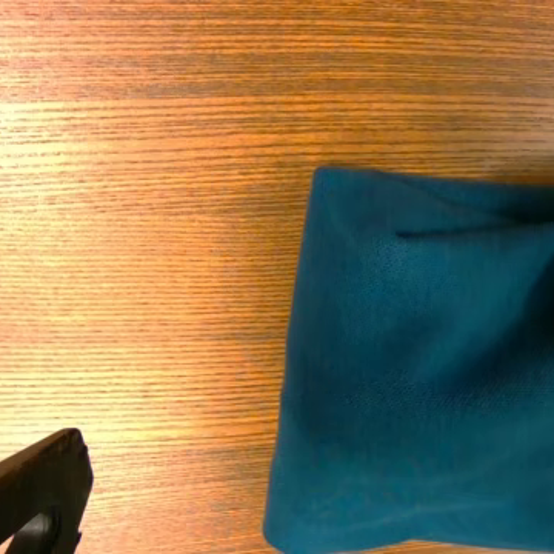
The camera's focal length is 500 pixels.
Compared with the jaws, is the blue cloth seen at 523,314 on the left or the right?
Confirmed: right.

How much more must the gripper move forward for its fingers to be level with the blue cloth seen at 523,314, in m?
About 0.111 m along the axis.

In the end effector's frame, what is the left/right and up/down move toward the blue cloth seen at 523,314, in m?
Move the gripper 0.080 m to the right and 0.034 m down.

